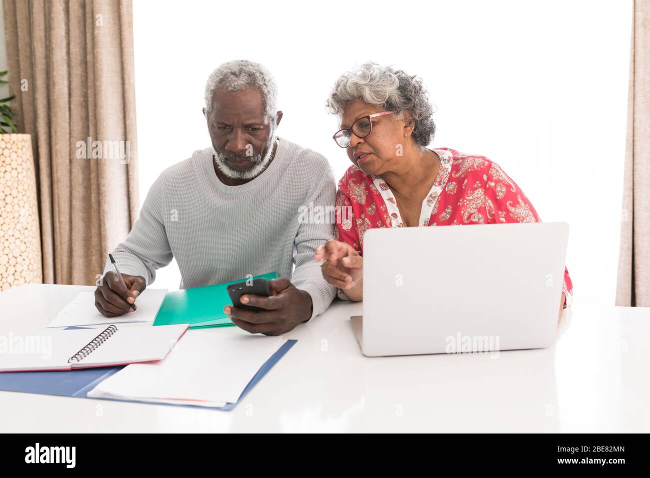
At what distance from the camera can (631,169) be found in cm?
253

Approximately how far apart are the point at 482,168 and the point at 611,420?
92 centimetres

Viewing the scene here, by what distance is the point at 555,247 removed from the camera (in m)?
1.01

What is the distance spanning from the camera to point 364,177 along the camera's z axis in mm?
1691

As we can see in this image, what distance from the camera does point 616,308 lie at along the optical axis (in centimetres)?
137

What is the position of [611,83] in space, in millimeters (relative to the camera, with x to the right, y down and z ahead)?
(1413, -768, 2578)

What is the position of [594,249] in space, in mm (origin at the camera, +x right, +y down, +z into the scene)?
(1397, 56, 2709)

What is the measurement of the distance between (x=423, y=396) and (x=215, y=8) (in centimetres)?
271

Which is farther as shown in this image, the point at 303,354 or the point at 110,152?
the point at 110,152

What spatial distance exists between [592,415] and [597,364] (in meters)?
0.23

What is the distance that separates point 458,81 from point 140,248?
71.4 inches

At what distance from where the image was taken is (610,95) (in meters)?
2.58

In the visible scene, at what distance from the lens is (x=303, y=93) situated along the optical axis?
289cm

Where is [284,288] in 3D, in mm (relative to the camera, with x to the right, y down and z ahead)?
(-100, 122, 1281)

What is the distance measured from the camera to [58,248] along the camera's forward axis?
3.20m

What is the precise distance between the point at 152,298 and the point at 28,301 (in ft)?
1.20

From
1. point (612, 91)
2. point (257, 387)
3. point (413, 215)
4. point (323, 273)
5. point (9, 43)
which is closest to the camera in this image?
point (257, 387)

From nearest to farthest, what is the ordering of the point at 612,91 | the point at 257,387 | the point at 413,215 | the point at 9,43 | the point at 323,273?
1. the point at 257,387
2. the point at 323,273
3. the point at 413,215
4. the point at 612,91
5. the point at 9,43

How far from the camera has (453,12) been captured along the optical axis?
269 cm

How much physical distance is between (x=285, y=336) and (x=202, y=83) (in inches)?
88.2

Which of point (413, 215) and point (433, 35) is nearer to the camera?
point (413, 215)

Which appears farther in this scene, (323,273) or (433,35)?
(433,35)

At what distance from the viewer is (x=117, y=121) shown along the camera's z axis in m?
3.03
